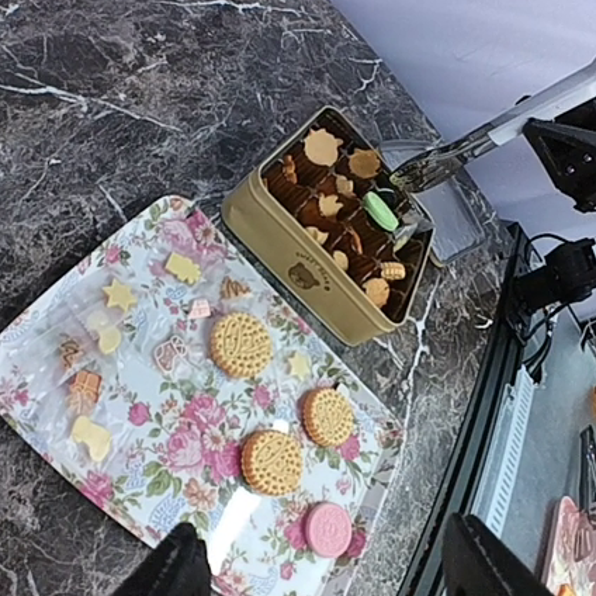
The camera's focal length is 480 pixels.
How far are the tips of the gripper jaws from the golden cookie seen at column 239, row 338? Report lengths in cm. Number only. 25.8
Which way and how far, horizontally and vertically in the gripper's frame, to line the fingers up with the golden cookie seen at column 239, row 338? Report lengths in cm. 6.0 left, 8.6 down
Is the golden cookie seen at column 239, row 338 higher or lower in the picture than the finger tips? higher
